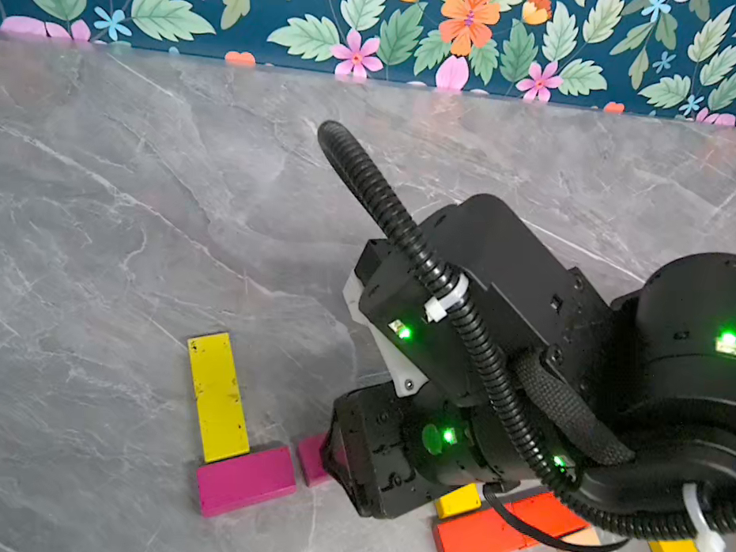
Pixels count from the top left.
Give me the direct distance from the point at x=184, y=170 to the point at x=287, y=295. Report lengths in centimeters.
Close to 15.3 cm.
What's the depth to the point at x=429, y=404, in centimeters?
The point at x=429, y=404 sits about 25.0 cm away.
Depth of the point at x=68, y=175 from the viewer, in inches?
About 19.3 in.
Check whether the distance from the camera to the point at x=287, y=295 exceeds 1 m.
no
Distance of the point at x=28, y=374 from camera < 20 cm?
no
